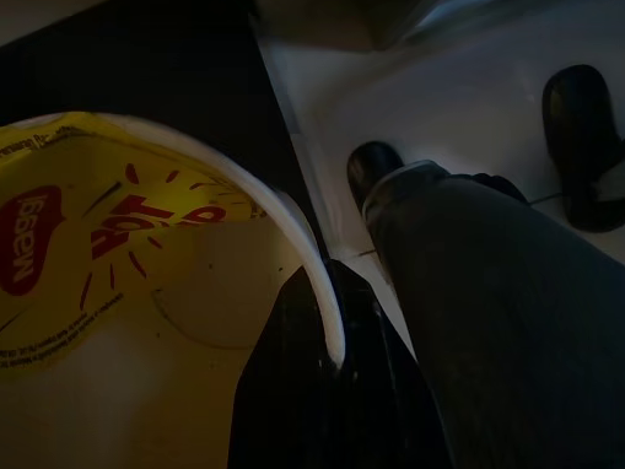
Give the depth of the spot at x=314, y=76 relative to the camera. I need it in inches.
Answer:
23.2
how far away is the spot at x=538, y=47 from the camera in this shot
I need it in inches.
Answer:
22.7
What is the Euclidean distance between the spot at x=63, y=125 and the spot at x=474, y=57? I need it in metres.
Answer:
0.590
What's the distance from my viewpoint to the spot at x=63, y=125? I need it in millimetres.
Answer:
68
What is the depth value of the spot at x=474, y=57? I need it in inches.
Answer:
22.9
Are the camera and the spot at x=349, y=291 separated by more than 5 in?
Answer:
no
